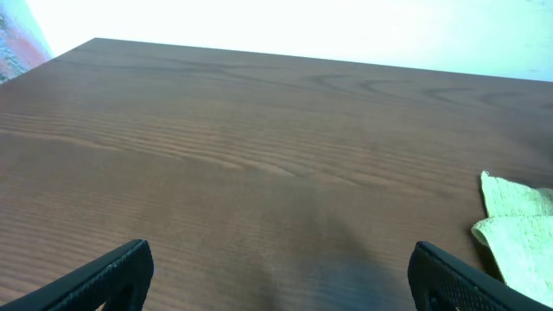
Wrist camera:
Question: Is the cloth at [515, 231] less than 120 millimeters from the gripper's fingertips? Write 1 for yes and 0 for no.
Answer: 0

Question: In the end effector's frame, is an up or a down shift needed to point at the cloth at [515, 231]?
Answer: down

